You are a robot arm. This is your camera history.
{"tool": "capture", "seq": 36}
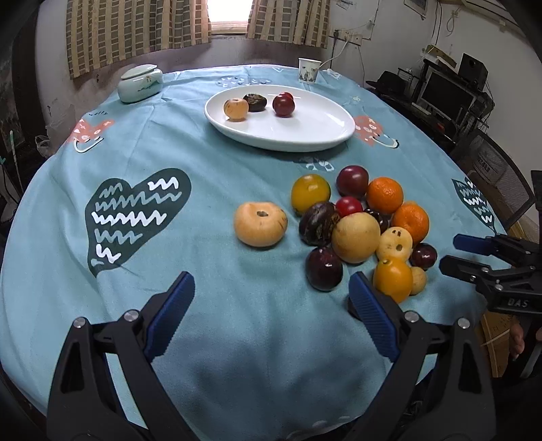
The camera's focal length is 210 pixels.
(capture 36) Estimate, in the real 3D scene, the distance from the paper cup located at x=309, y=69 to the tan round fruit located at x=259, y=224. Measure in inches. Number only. 23.1
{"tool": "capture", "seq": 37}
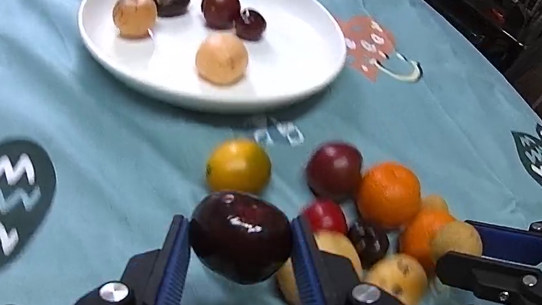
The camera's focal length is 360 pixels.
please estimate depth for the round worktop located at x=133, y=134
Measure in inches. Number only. 9.8
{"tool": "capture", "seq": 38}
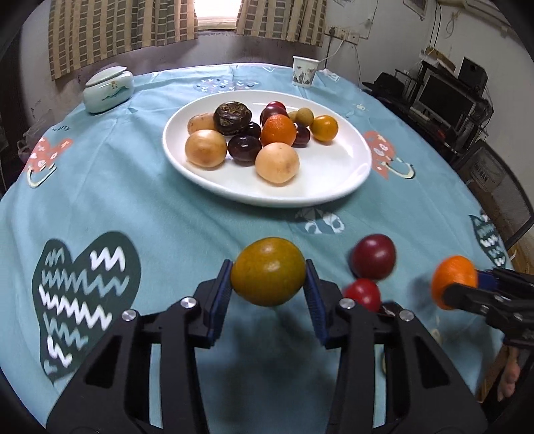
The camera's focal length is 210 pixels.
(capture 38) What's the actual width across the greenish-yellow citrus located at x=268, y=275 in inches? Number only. 1.4
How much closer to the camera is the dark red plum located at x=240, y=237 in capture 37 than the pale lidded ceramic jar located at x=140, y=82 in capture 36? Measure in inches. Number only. 10.5
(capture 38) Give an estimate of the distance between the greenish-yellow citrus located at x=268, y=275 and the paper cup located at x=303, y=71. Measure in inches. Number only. 21.0
